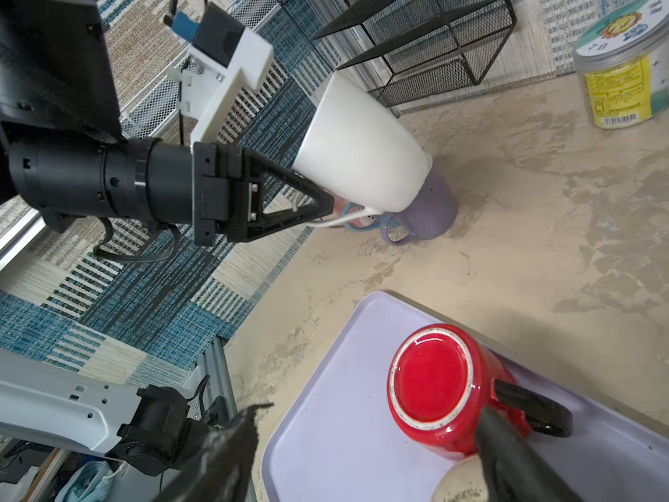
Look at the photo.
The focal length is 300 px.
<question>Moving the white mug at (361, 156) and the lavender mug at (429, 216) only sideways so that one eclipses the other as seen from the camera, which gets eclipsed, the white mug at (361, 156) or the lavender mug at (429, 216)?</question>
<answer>the lavender mug</answer>
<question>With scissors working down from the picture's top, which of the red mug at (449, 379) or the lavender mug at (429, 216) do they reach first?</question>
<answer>the lavender mug</answer>
